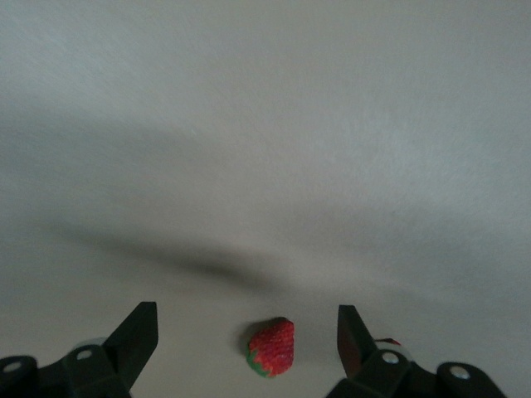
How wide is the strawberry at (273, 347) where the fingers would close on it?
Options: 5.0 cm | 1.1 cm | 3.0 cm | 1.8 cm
3.0 cm

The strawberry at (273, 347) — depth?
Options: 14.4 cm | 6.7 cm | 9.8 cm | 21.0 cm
21.0 cm

